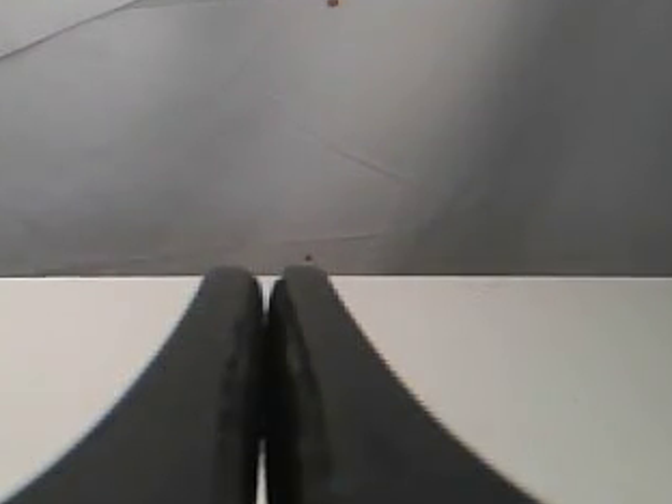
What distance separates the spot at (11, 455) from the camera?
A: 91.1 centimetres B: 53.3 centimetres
B: 53.3 centimetres
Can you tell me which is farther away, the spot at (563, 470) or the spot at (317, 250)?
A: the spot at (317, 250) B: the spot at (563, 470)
A: the spot at (317, 250)
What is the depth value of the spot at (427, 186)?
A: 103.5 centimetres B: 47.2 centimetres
A: 103.5 centimetres
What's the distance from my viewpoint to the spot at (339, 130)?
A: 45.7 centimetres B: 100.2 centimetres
B: 100.2 centimetres
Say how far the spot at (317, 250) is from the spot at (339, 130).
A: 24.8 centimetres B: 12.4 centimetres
B: 12.4 centimetres
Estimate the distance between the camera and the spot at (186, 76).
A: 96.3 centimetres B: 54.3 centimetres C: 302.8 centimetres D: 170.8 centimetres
A: 96.3 centimetres
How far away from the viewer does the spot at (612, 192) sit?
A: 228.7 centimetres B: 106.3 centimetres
B: 106.3 centimetres
